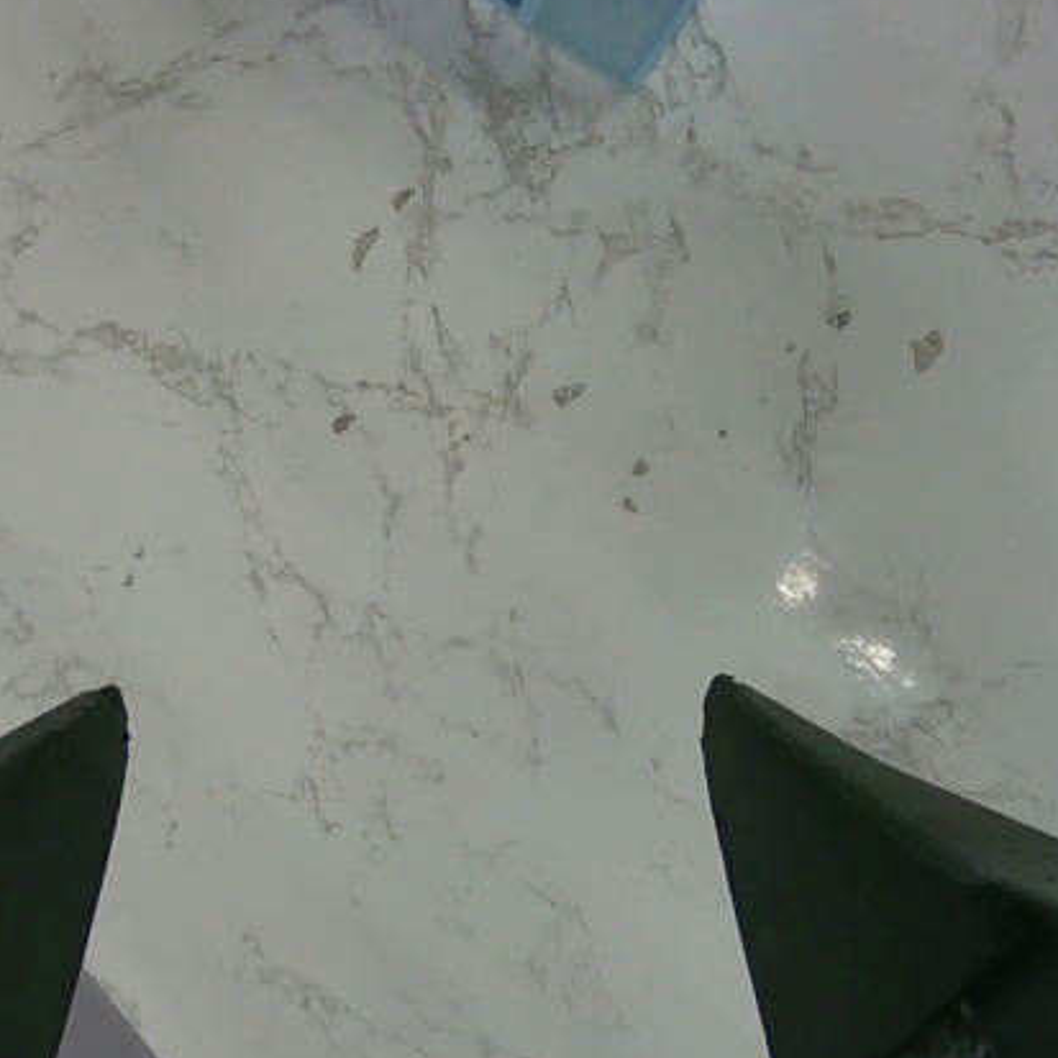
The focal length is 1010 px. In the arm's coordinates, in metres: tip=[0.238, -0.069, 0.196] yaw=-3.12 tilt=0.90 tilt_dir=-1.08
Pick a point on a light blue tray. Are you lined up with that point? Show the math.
Light blue tray: pixel (616, 11)
Going straight down, the gripper lands at: (716, 579)
Offset right in the picture: about -0.019 m
Offset up in the picture: about 0.154 m
Picture right, in the arm's axes = (cos(yaw), sin(yaw)) = (cos(-3.12), sin(-3.12)) = (-1.000, -0.022)
Picture up, in the arm's axes = (-sin(yaw), cos(yaw)) = (0.022, -1.000)
Move = offset right * picture right + offset up * picture up = -0.019 * (-1.000, -0.022) + 0.154 * (0.022, -1.000) = (0.022, -0.154) m
Target = tip + move = (0.238, -0.069) + (0.022, -0.154) = (0.260, -0.223) m
Distance to move = sqrt(0.022^2 + (-0.154)^2) = 0.156 m
Lined up (within 0.02 m)? 0.156 >= 0.02, so no
